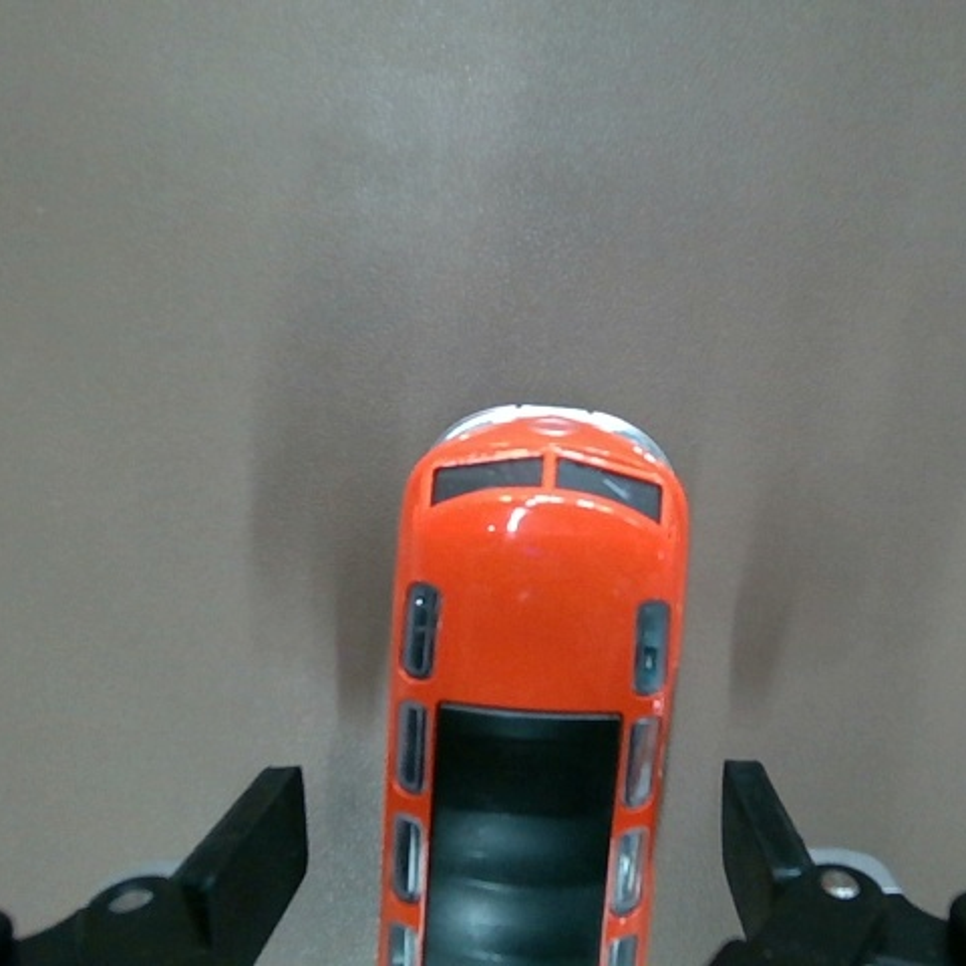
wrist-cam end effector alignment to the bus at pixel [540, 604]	0.007 m right, 0.050 m up
